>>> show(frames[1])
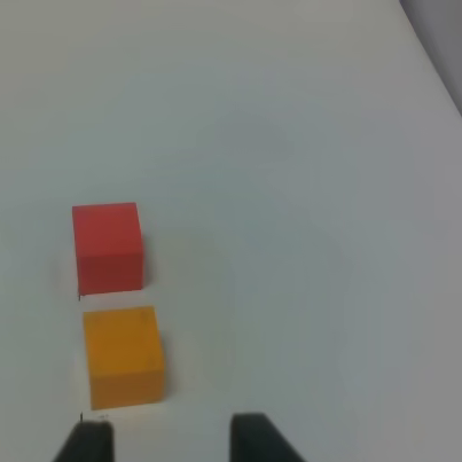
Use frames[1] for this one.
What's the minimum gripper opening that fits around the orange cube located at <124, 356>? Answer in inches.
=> 1.6
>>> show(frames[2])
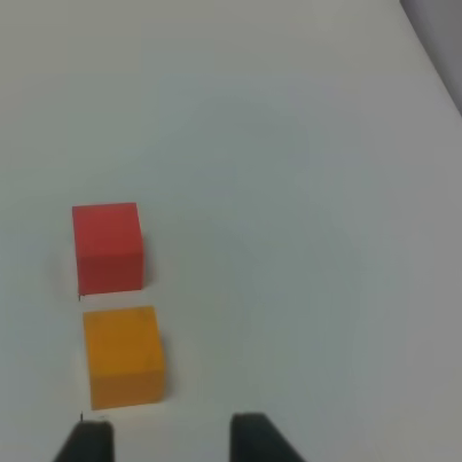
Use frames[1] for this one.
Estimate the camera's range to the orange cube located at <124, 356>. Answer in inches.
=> 14.2
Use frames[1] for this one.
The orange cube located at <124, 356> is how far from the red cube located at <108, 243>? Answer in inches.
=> 3.0
